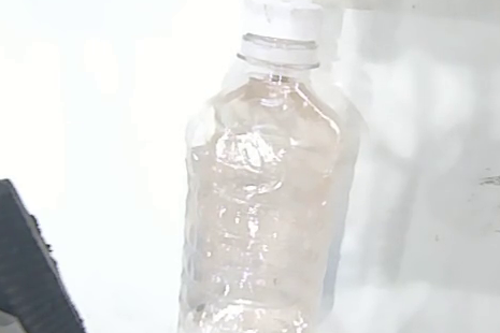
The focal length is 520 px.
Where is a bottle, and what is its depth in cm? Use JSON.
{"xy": [267, 143], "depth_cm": 18.7}
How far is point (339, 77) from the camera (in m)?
0.226
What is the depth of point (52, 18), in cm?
23.1
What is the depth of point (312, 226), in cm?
20.7
